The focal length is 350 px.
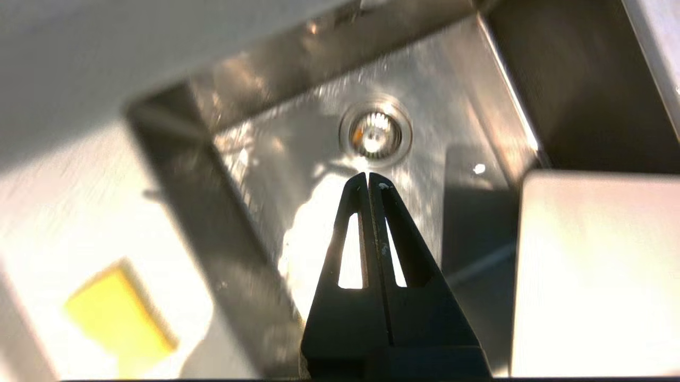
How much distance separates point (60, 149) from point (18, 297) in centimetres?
13.3

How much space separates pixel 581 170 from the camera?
507 mm

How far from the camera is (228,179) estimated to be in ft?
1.775

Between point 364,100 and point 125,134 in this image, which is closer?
point 125,134

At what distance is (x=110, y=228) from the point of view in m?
0.305

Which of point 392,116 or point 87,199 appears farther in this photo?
point 392,116

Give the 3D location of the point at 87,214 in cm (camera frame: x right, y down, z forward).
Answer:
(-22.5, 1.5, 30.6)

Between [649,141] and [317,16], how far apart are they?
0.405 metres

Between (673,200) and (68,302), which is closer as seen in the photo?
(68,302)

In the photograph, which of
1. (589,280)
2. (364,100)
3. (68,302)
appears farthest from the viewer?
(364,100)

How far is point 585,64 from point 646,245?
0.226 metres

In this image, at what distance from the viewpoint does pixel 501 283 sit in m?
0.524

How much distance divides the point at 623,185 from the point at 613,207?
2.6 cm

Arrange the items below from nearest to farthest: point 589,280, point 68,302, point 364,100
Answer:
point 68,302 < point 589,280 < point 364,100

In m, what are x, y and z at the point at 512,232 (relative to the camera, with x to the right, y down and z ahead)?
(0.285, 0.057, 0.566)

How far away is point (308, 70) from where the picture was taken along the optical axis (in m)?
0.451

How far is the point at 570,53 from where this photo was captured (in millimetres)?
434

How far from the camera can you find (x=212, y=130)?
1.677 feet

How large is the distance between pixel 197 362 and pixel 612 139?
542 millimetres

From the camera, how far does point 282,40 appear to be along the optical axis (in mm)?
343

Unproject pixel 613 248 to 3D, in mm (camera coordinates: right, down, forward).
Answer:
(299, 55, 373)

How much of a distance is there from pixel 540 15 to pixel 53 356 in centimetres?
64.9

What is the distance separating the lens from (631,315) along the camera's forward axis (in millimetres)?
374
